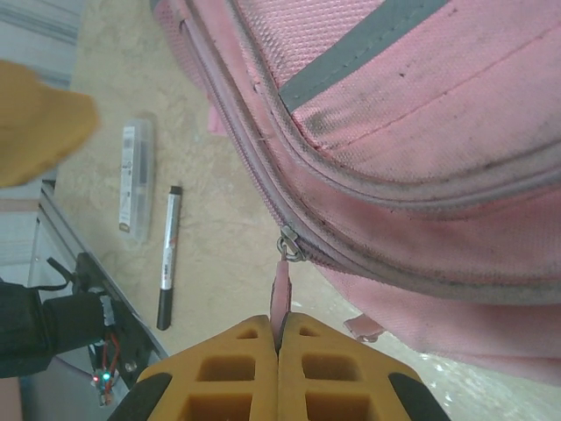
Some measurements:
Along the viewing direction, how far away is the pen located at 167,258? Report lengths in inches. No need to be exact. The pen located at 167,258 sits about 13 inches away.
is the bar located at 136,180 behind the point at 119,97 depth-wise nope
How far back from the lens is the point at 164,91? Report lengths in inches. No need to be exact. Its depth is about 14 inches.
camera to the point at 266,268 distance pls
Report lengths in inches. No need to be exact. Looks like 10 inches.
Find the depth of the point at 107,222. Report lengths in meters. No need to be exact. The point at 107,222 sits about 0.43 meters away.
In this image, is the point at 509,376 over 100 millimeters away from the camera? yep
